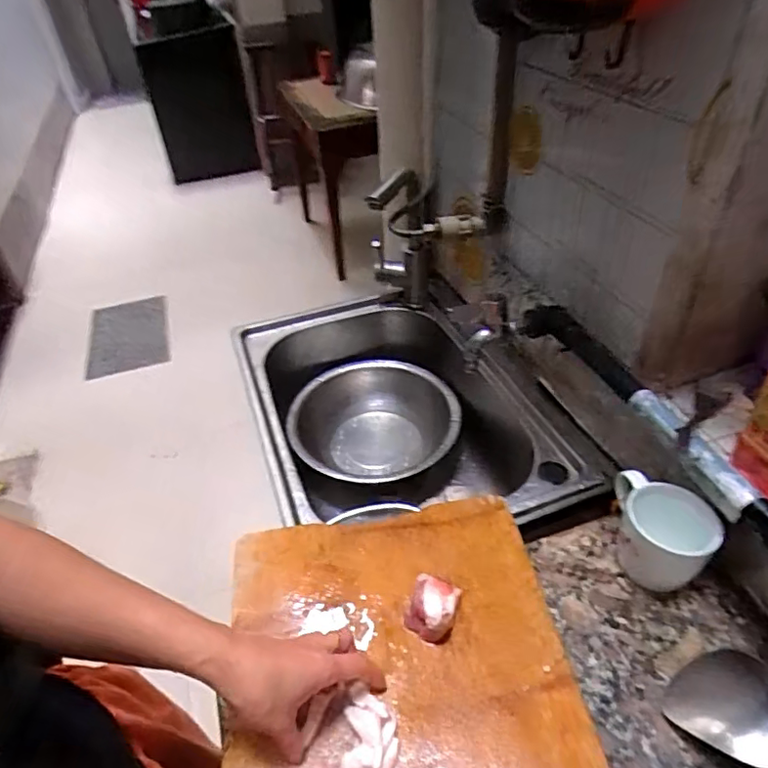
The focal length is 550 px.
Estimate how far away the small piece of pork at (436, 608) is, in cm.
51.1
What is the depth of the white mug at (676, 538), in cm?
54.7
